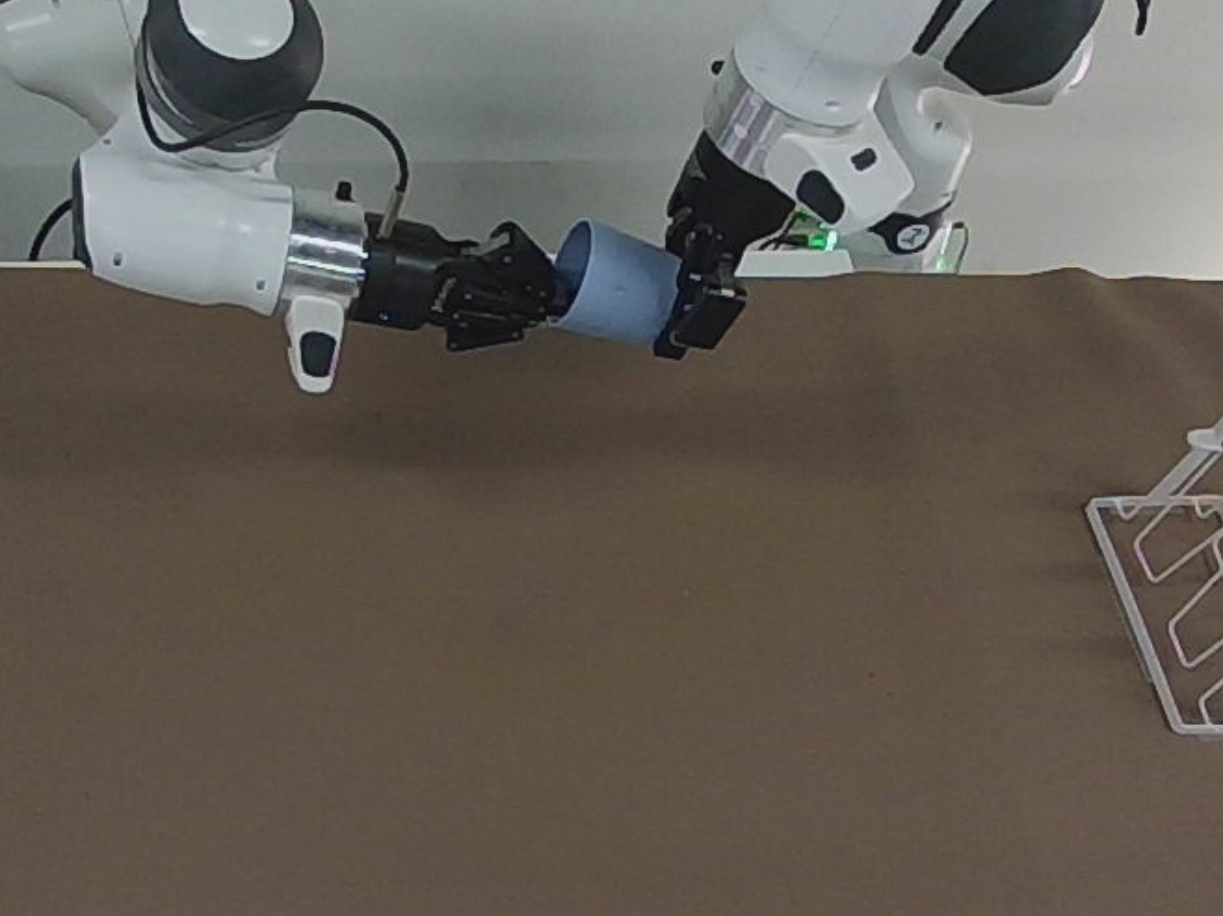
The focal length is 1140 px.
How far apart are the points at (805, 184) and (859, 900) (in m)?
0.532
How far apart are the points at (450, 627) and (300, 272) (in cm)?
37.6
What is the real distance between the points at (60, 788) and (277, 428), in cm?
38.5
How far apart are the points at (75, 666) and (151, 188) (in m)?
0.452
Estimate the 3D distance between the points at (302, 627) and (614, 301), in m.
0.411
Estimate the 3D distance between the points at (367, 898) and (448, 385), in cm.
50.7
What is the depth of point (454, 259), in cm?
76.6
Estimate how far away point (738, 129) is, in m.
0.656
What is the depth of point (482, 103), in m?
1.790
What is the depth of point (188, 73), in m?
0.642
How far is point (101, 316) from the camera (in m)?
1.192
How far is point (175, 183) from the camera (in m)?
0.697
